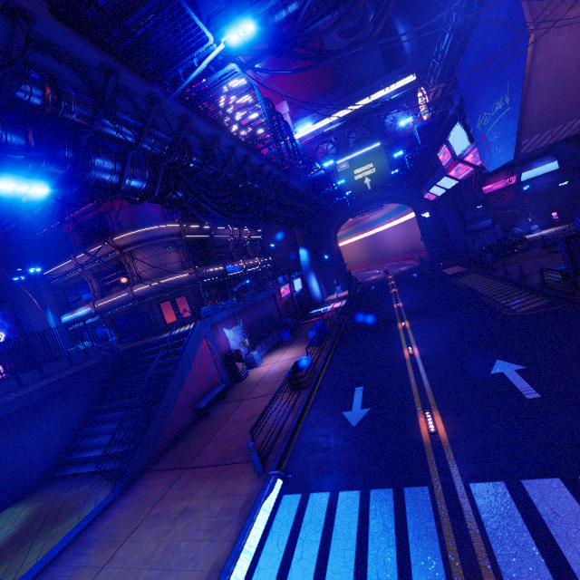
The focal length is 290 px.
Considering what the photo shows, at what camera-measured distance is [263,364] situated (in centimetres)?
2102

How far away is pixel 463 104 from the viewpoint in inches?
691

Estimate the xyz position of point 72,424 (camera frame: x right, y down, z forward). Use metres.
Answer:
(-11.78, 7.30, 15.73)

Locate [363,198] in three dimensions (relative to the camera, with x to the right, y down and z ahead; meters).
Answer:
(10.84, -13.50, 42.56)

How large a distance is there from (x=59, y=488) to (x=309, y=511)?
1217 centimetres

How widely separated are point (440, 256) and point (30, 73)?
43525mm

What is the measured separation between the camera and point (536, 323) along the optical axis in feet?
44.1

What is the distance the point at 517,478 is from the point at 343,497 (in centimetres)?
405

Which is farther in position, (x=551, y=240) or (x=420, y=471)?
(x=551, y=240)

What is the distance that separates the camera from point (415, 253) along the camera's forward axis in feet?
177

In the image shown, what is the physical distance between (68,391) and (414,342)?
63.5 ft

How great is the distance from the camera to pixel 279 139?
11375 millimetres

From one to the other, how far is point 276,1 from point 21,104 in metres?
7.98

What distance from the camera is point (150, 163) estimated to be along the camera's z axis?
35.1 ft

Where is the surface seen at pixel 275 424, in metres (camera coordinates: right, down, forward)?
(-0.58, 5.58, 12.02)

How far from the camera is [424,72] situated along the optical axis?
39.5 meters

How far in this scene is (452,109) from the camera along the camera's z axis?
62.6ft

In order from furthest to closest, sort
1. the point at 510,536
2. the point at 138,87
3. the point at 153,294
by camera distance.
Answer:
the point at 153,294 > the point at 138,87 > the point at 510,536

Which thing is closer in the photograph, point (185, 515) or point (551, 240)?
point (185, 515)

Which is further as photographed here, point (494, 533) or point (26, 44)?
point (26, 44)

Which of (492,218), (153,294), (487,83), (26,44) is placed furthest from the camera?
(492,218)

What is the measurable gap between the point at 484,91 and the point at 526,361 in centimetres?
1281

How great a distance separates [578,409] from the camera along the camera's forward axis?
779cm
